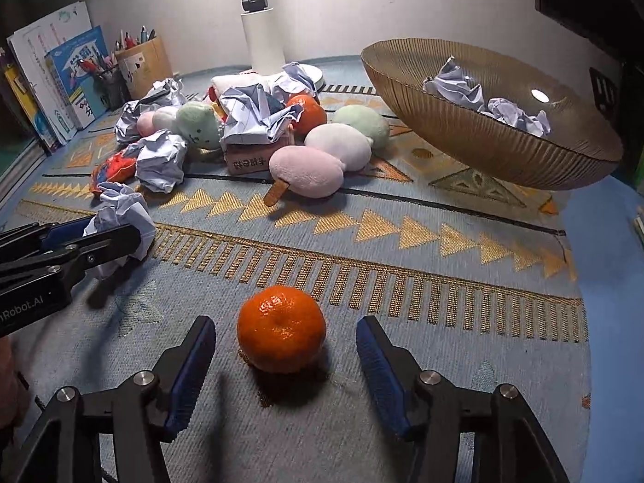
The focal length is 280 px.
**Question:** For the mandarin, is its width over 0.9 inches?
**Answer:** yes

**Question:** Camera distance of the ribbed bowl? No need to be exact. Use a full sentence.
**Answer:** Judging by eye, the ribbed bowl is 5 inches from the camera.

